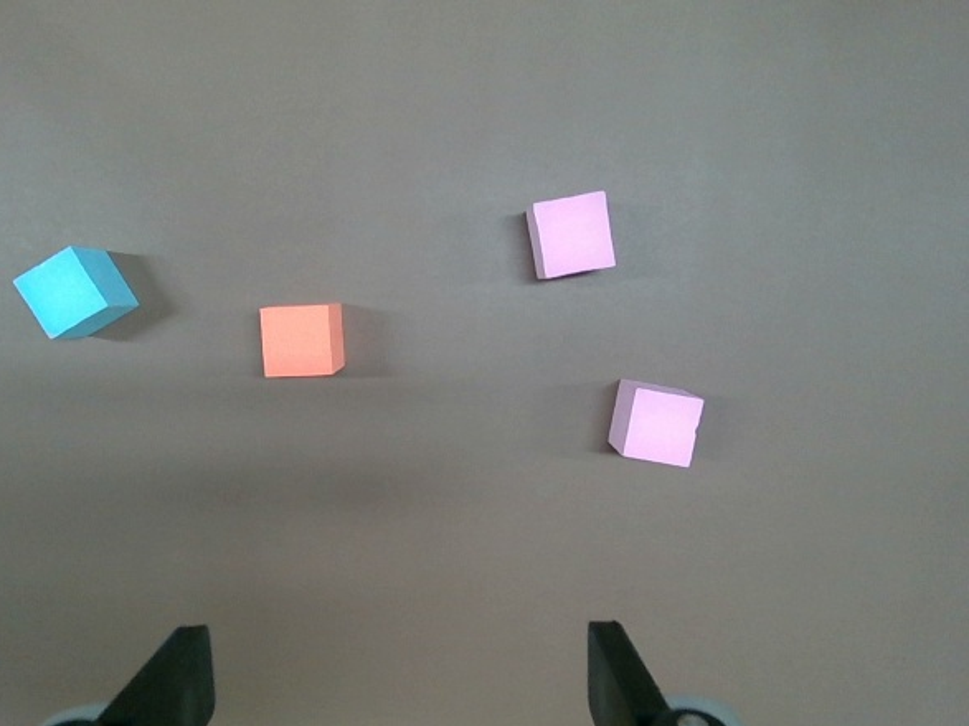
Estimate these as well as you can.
If the aim is to nudge the orange block near x=302, y=342 so it ends up nearer the pink block near x=656, y=416, should the gripper contact the orange block near x=302, y=342 on its right or left side from the camera's perspective?
Left

With a barrier placed midway between the orange block near x=302, y=342 and the pink block near x=656, y=416, which side of it in the image, right or left, would the arm reach to grab the pink block near x=656, y=416?
Right

